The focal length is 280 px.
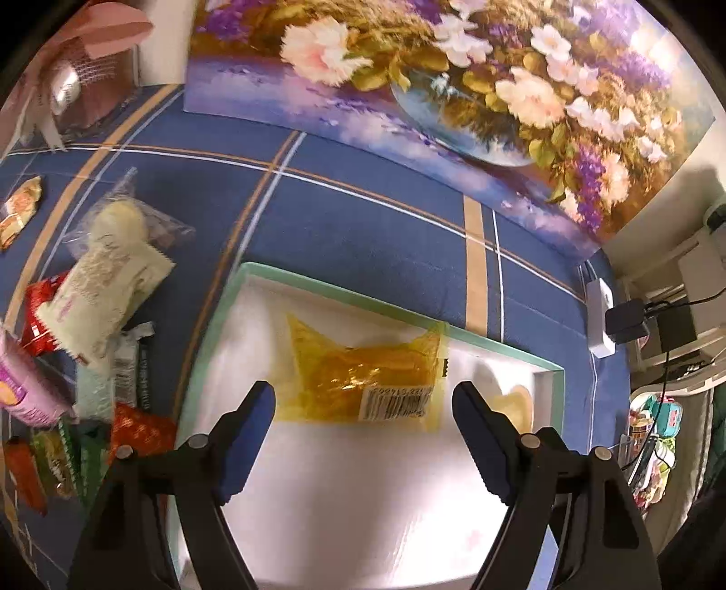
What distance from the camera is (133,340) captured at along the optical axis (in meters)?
0.13

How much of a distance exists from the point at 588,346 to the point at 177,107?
62.5 centimetres

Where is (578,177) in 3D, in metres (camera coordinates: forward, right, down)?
(0.226, 0.256, -0.158)

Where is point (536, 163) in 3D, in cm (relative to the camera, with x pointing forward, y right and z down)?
(23.2, 19.3, -16.4)

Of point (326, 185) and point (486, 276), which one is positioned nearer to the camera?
point (326, 185)

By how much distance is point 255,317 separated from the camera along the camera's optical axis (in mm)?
176

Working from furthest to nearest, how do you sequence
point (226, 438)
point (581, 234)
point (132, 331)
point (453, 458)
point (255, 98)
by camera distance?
point (581, 234) → point (255, 98) → point (453, 458) → point (132, 331) → point (226, 438)

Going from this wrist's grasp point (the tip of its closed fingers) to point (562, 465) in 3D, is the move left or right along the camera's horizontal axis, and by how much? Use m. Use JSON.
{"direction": "right", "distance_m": 0.059}

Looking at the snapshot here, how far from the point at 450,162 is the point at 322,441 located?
0.29 m

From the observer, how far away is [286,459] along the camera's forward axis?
0.503 feet

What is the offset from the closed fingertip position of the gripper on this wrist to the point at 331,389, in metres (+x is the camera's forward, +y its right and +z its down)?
(0.012, -0.016, 0.006)

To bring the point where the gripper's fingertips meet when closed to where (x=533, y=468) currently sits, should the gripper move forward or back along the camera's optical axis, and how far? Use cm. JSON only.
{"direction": "back", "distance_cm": 7.3}

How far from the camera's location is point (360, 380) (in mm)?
142

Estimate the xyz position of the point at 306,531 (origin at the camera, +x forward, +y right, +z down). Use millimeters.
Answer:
(140, -36, 146)

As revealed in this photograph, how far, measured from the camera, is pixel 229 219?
195 millimetres

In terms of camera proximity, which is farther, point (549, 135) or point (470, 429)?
point (549, 135)

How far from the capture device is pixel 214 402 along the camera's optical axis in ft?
0.49

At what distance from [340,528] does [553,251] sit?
41.2cm

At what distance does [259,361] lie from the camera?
0.17m

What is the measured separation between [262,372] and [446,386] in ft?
0.44

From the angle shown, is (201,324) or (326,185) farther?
(326,185)

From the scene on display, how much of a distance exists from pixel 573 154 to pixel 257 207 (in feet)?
1.09

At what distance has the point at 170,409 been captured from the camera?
14.2cm

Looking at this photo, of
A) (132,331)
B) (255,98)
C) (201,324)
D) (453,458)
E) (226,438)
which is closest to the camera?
(226,438)

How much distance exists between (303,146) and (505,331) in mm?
271

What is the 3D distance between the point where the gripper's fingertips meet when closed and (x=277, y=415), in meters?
0.07

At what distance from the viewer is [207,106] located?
213 millimetres
